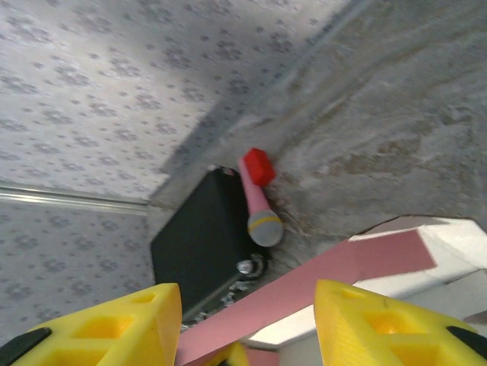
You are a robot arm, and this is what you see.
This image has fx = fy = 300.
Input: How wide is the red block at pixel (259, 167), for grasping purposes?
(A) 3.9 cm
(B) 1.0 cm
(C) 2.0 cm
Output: (A)
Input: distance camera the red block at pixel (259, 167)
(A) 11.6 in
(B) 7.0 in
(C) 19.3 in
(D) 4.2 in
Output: (C)
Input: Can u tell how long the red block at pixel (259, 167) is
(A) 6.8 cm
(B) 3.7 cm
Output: (A)
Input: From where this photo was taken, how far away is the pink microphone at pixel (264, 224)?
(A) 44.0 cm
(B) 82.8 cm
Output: (A)
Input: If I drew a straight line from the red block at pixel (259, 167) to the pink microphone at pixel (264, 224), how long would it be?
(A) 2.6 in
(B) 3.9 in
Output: (B)
